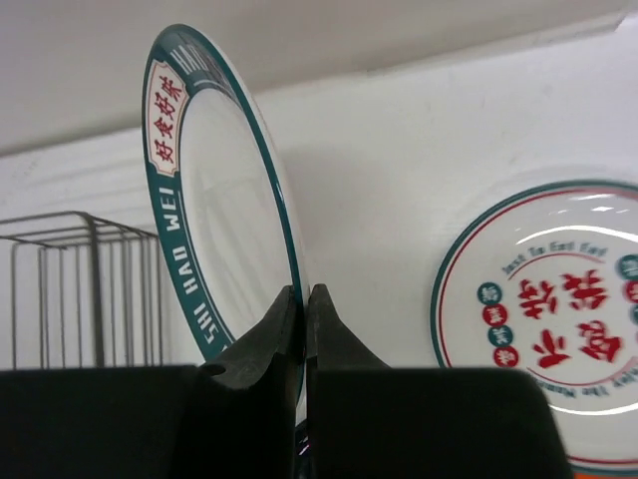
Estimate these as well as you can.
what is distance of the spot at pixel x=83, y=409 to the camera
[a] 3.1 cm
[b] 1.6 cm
a
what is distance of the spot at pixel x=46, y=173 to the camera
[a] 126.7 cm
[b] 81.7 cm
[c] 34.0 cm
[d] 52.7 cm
d
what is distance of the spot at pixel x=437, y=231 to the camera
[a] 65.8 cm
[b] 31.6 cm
b
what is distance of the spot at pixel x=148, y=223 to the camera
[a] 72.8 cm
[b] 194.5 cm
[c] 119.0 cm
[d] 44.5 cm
d
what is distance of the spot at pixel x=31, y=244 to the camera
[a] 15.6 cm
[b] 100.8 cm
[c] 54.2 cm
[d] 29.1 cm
c
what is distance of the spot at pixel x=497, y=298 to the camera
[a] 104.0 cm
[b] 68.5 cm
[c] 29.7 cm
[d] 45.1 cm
c
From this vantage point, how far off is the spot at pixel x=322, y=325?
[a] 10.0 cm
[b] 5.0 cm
a
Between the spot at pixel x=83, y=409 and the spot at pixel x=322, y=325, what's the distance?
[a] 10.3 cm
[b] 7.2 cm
b
